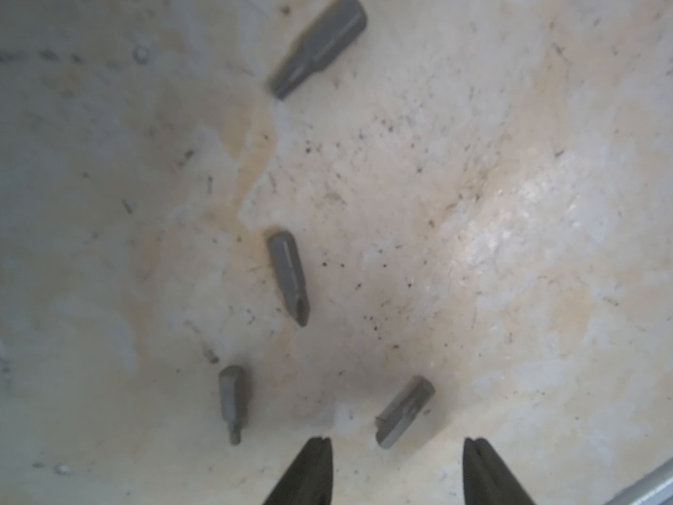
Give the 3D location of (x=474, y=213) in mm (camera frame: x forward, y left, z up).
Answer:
(79, -37, 10)

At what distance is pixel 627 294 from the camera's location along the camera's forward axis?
84mm

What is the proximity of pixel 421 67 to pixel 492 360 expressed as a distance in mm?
79

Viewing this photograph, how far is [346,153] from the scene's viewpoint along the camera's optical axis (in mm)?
77

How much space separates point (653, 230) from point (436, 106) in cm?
7.2

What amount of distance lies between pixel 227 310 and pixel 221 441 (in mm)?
43

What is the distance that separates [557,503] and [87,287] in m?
0.172

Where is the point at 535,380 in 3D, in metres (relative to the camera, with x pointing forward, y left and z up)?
(0.094, -0.065, -0.039)

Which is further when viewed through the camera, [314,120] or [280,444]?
[280,444]

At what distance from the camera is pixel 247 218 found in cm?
8.3

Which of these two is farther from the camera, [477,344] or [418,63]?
[477,344]

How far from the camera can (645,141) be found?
7.1cm

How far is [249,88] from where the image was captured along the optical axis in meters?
0.075

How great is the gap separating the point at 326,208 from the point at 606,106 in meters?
0.073

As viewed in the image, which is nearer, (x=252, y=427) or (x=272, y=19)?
(x=272, y=19)

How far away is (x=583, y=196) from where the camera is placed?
76 millimetres

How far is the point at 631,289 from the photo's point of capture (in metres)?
0.084

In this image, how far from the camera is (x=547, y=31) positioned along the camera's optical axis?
66 mm

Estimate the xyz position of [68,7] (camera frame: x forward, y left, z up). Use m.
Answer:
(0.073, 0.052, 0.045)

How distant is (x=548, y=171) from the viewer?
0.075m

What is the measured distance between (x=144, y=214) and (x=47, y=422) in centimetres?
7.0
